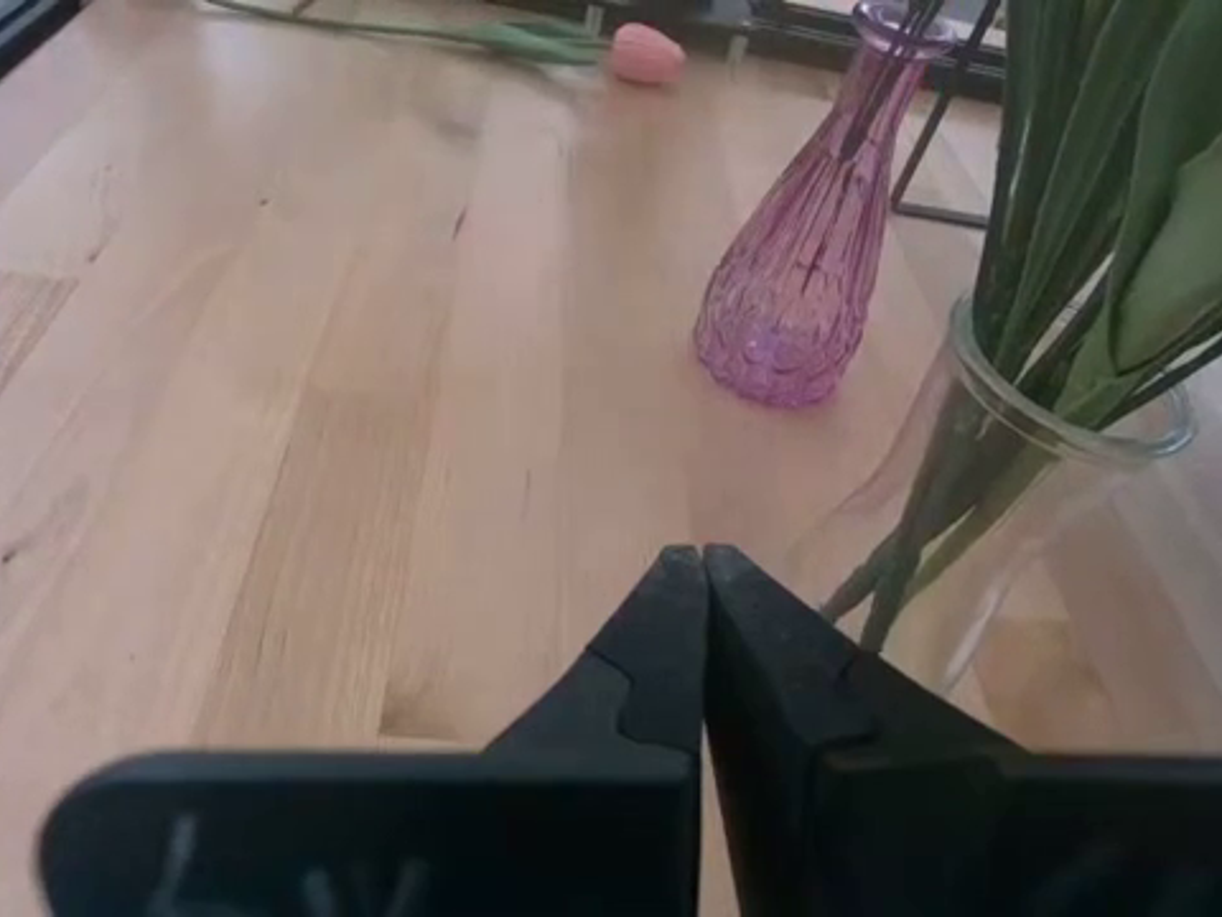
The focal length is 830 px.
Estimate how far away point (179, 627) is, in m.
0.23
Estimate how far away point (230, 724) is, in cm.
21.5
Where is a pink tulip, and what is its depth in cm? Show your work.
Location: (650, 59)
Opposite edges: (611, 48), (683, 62)
Size in the image = sqrt((683 - 611)**2 + (62 - 48)**2) = 73 px
Real size ~ 4.7 cm
Distance = focal length * real size / size in the image = 830 * 4.7 / 73 = 53.4 cm
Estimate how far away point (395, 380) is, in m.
0.31
